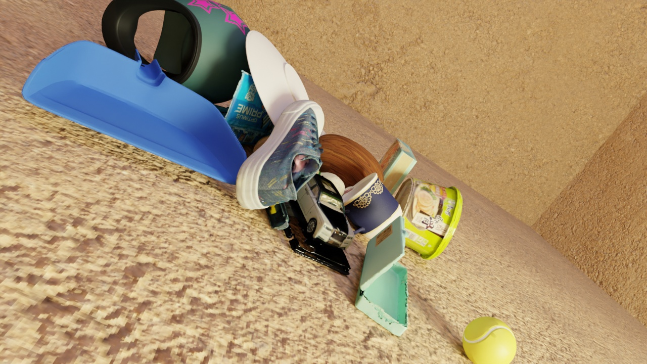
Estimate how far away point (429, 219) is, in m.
0.82
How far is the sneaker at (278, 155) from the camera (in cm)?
63.4
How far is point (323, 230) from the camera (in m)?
0.61
